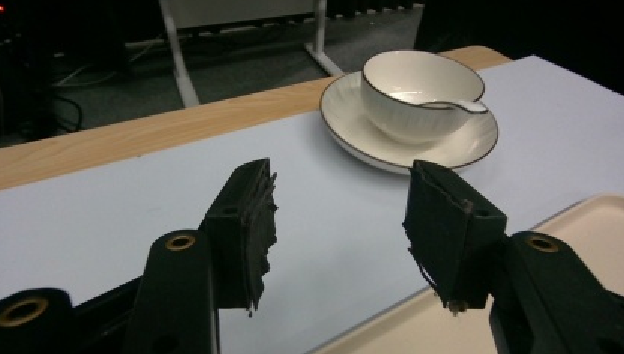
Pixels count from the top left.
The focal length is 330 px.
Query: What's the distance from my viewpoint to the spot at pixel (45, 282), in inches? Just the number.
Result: 8.8
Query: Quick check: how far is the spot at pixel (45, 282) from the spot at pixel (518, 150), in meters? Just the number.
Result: 0.441
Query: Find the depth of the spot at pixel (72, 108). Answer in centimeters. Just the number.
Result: 145.1
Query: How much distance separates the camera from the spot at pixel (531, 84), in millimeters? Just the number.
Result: 459
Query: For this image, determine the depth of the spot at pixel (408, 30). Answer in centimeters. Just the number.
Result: 226.4
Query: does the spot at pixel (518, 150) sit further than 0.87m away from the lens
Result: no
